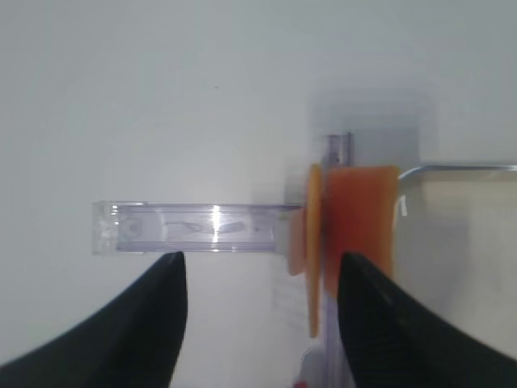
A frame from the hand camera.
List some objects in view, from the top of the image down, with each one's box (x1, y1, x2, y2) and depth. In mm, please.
purple translucent plastic strip: [323, 133, 354, 388], 279 mm
clear plastic tray: [395, 164, 517, 358], 277 mm
clear plastic tray: [93, 201, 299, 254], 297 mm

